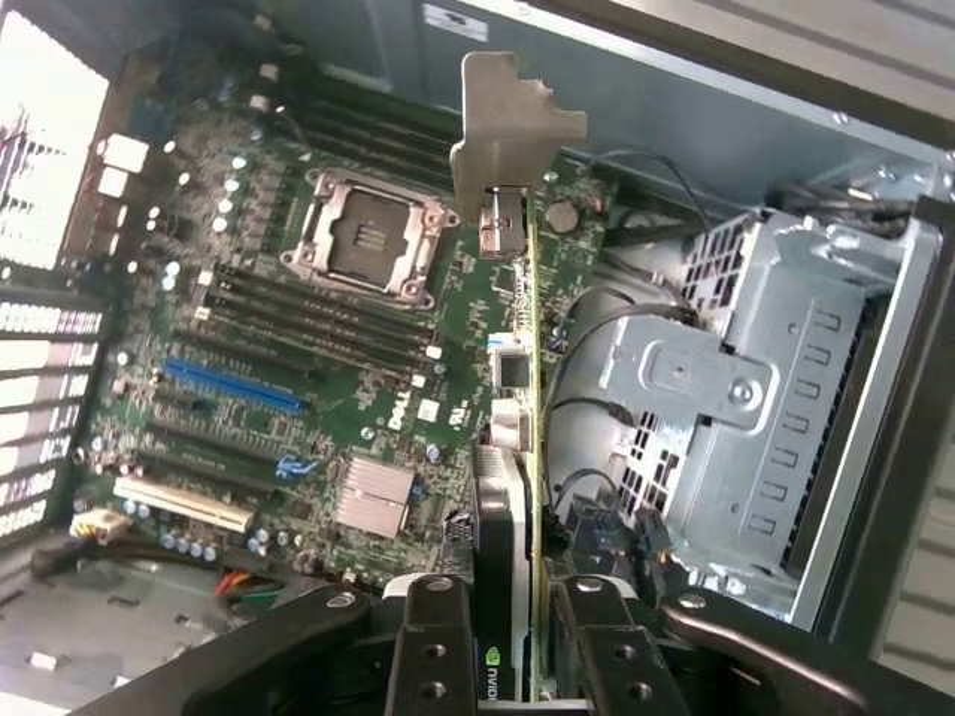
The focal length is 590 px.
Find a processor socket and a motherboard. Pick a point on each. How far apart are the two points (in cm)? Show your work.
Processor socket: pixel (373, 230), depth ≈ 37.5 cm
Motherboard: pixel (306, 364), depth ≈ 37.7 cm
Difference across the image ≈ 9.6 cm
Depth difference = 37.7 - 37.5 = 0.2 cm
Distance = sqrt(difference across the image^2 + depth difference^2) = sqrt(9.6^2 + 0.2^2) = 9.6 cm
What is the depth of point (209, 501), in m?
0.374
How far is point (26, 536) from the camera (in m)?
0.352
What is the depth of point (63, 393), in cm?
35.0
